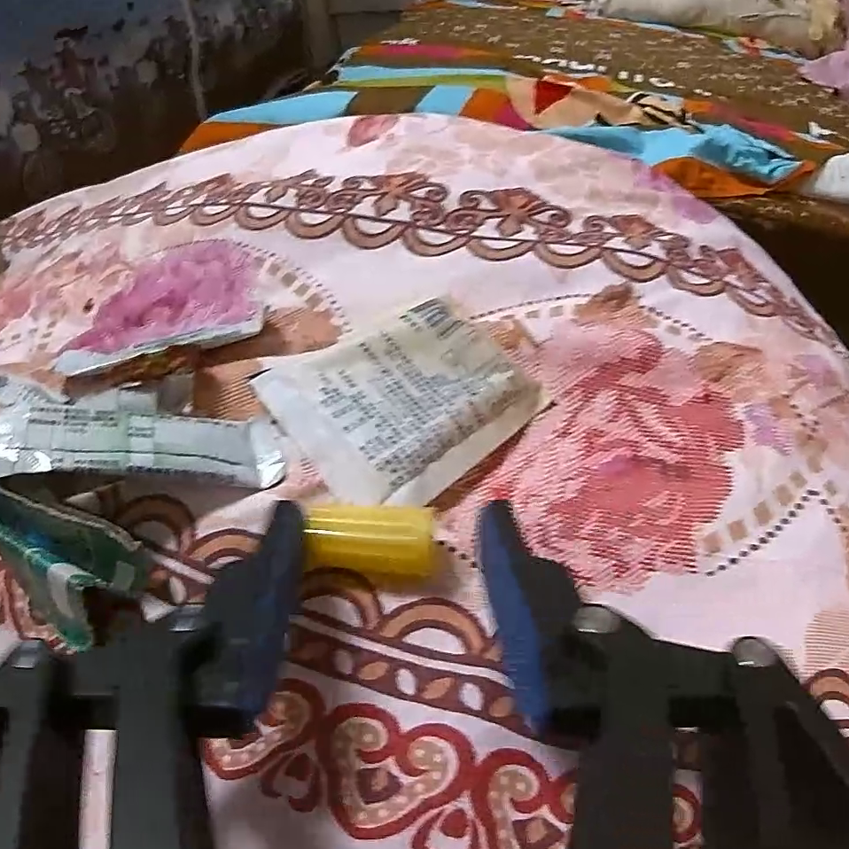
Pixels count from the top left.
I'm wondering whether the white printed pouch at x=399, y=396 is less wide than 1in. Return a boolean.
False

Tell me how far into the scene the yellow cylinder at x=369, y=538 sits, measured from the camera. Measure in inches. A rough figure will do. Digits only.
5

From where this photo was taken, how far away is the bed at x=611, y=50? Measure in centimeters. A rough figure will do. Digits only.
97

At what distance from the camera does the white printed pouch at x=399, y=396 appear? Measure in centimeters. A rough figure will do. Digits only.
15

